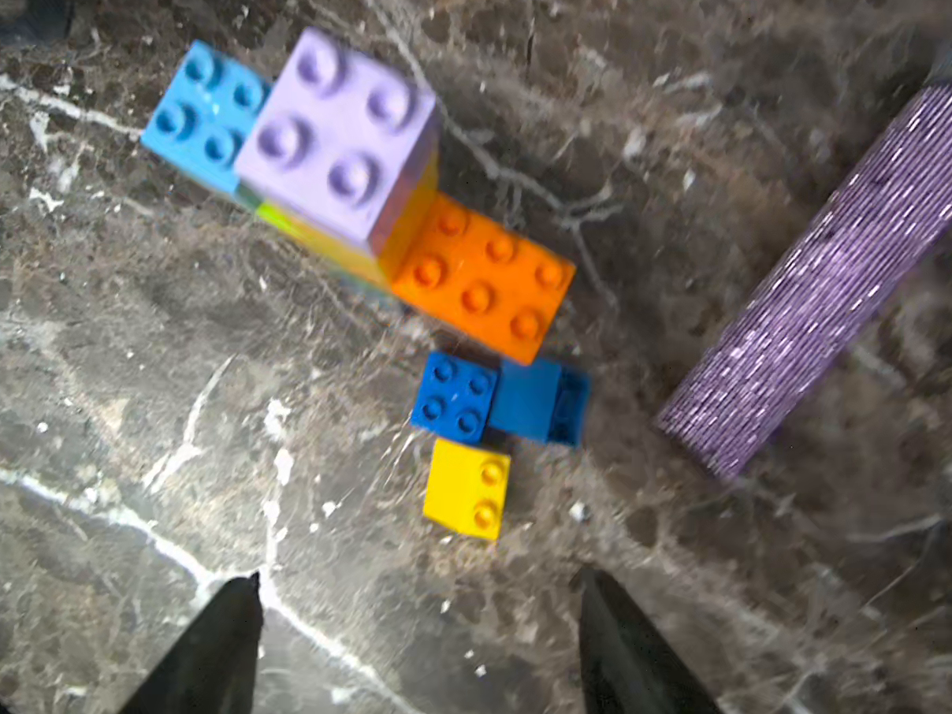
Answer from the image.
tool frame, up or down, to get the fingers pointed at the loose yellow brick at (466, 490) down
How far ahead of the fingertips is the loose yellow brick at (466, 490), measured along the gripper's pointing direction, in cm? 10.3
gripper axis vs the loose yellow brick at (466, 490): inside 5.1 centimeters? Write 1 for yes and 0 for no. 0
